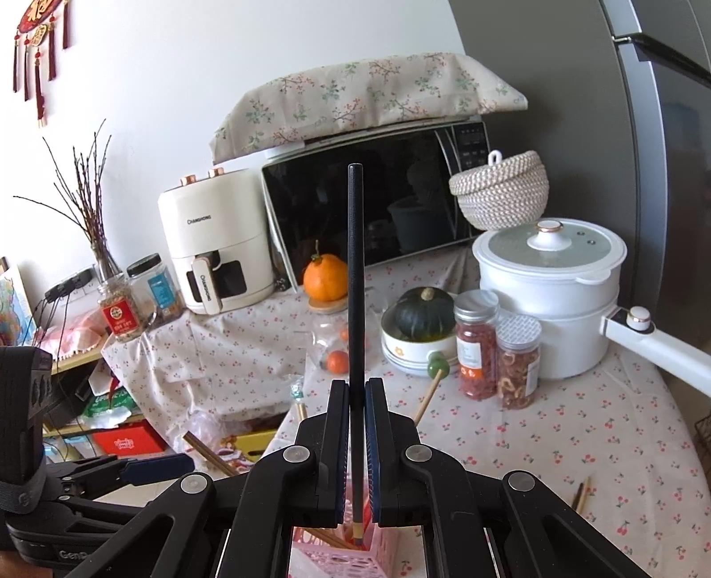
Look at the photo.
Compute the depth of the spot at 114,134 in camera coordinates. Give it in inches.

26.3 inches

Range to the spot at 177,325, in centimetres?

66.0 centimetres

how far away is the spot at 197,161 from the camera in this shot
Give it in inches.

29.9 inches

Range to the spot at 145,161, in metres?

0.724 metres

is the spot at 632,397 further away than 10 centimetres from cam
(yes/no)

yes

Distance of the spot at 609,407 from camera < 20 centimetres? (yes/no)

no

